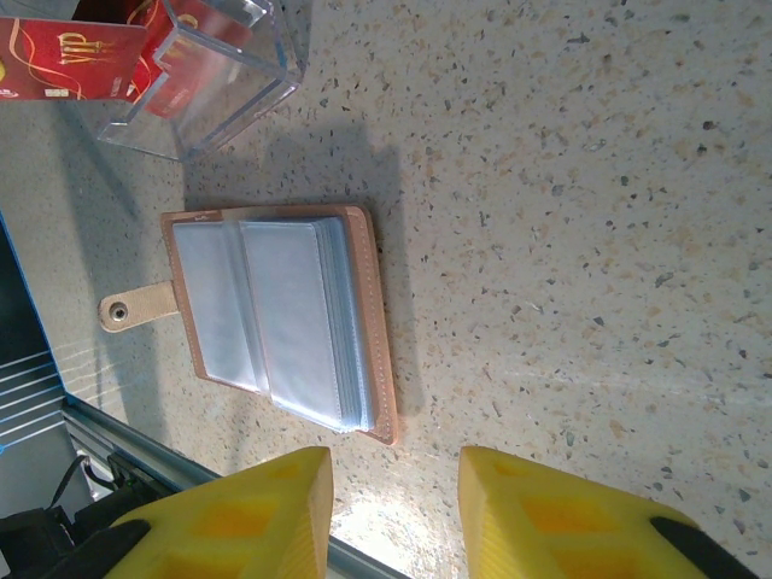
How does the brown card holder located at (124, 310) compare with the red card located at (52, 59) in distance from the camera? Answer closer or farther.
farther

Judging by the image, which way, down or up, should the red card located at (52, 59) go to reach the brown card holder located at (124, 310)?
down

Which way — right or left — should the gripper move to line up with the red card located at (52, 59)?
left

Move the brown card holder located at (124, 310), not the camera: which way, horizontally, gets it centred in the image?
right

